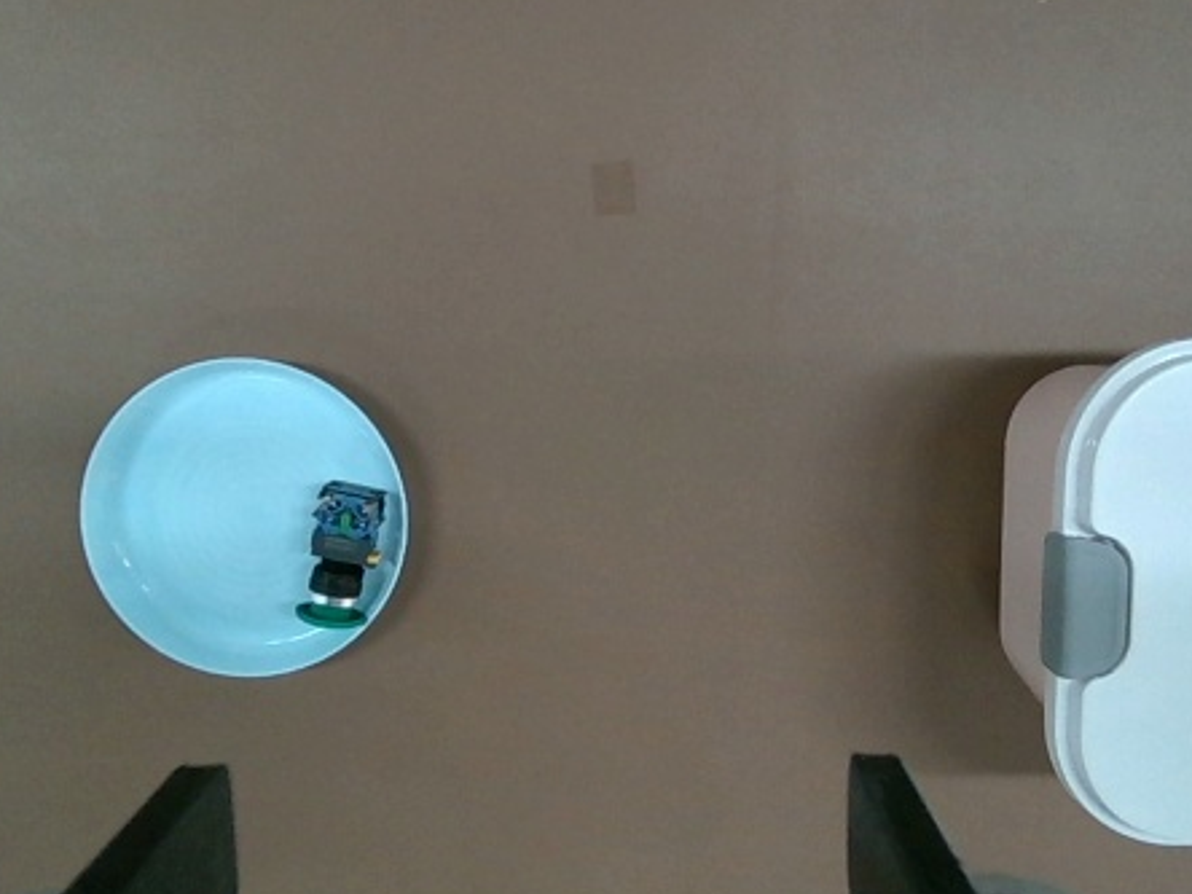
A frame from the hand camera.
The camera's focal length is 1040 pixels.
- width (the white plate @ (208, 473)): 18.2 centimetres
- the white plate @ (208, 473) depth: 59.6 centimetres
